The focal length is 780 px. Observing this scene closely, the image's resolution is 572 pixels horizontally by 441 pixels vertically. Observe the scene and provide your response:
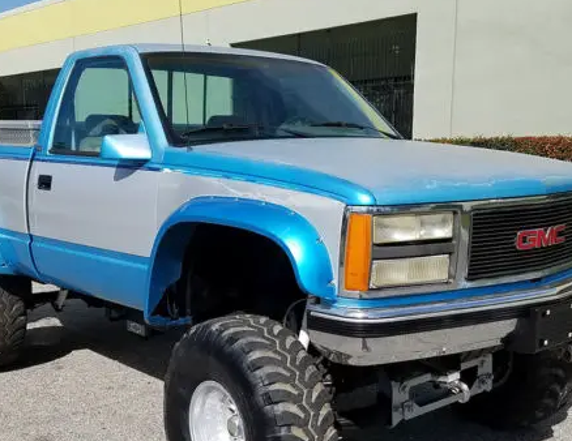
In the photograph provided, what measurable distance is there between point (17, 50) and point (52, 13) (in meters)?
3.11

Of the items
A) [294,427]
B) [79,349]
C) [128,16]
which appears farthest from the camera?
[128,16]

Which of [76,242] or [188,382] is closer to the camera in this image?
[188,382]

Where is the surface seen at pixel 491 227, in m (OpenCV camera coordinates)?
(0.82, 0.03, 3.12)

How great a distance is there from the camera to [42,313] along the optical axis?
694cm

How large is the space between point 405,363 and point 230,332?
2.56 feet

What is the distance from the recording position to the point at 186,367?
10.8ft

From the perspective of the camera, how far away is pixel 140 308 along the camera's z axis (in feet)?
12.9

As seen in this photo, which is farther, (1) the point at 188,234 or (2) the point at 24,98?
(2) the point at 24,98

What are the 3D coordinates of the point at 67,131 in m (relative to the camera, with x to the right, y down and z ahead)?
(-1.29, -0.53, 4.59)

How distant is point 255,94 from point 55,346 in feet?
9.20

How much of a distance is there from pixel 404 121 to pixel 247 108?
13169mm

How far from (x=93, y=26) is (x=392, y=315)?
23.0 metres

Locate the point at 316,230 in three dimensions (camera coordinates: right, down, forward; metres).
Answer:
(0.11, 0.04, 2.92)

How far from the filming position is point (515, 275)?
128 inches

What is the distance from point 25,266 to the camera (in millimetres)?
4864

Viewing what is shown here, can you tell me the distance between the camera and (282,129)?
4.08 m

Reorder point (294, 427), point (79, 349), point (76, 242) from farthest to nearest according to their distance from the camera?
point (79, 349)
point (76, 242)
point (294, 427)

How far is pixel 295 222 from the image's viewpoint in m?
2.97

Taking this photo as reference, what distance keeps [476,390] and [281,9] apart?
1584cm

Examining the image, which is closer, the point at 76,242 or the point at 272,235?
the point at 272,235

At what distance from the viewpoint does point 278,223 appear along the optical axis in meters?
3.00

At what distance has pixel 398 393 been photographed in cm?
330
